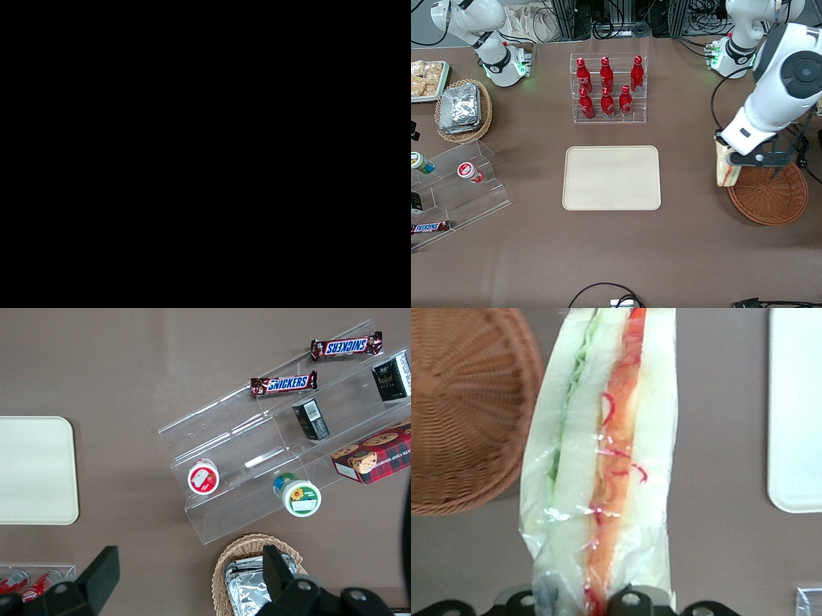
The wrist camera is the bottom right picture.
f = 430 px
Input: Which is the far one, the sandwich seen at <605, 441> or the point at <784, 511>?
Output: point at <784, 511>
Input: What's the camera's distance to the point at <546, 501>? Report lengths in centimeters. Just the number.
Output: 13.2
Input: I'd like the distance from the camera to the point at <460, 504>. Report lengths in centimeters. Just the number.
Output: 50.1
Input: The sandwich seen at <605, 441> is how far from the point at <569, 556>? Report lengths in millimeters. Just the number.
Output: 36
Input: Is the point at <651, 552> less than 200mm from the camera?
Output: yes
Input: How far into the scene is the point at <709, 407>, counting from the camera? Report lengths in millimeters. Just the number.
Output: 498
